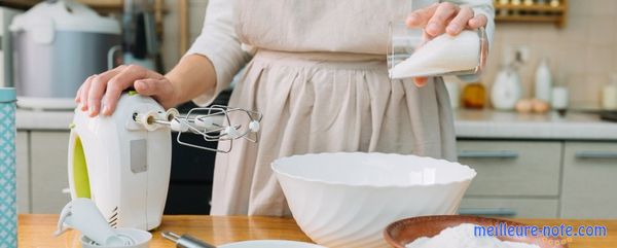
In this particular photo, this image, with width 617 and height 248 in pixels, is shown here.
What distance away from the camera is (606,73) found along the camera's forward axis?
2.33 metres

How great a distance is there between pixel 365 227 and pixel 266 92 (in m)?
0.44

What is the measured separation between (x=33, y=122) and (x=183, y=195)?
0.45 metres

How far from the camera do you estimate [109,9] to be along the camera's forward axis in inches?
88.1

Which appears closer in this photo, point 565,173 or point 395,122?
point 395,122

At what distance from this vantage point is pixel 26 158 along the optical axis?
68.8 inches

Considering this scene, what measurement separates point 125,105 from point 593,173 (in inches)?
58.2

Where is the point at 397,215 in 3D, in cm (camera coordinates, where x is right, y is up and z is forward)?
(9, -10, 68)

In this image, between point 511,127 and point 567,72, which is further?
point 567,72

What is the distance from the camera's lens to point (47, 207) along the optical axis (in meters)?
1.77

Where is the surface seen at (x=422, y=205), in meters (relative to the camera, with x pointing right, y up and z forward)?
(0.12, -0.09, 0.68)

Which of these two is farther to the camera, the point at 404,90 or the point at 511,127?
the point at 511,127

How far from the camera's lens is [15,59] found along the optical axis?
1.77m

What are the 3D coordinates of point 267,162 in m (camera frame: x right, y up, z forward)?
(-0.07, -0.06, 1.05)

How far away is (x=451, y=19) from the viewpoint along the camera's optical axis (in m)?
0.79

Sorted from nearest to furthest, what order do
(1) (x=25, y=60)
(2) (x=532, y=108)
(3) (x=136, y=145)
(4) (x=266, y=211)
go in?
(3) (x=136, y=145), (4) (x=266, y=211), (1) (x=25, y=60), (2) (x=532, y=108)

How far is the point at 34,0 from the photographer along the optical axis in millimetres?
2078

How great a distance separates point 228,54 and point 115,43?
85 cm

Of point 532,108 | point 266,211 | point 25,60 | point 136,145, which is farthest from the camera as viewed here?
point 532,108

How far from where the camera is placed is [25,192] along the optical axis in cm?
176

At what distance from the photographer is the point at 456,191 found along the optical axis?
0.69 metres

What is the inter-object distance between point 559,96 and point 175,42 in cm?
138

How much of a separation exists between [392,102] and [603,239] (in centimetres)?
37
